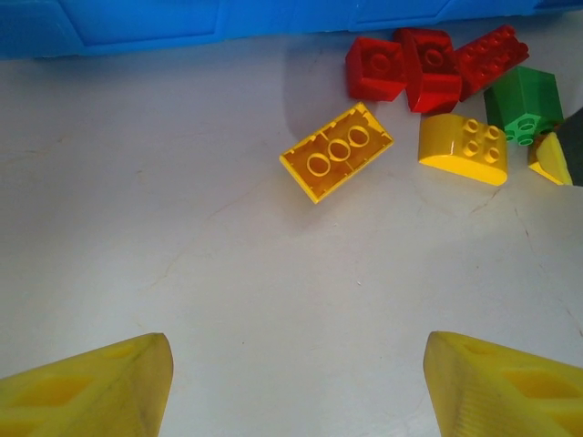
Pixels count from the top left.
1. Seen by the camera, which item is not farther left, the yellow brick at pixel column 322, row 161 or the green lego at pixel column 523, row 102?
The green lego.
2. For a person standing opposite the camera and facing it, which side of the red lego at pixel column 488, row 56 is the yellow brick at pixel column 322, row 161 on from their point of view, left or right?
Right.
3. If the image is covered over from the top downward, is the red lego at pixel column 488, row 56 hidden before the yellow brick at pixel column 322, row 161?
Yes.
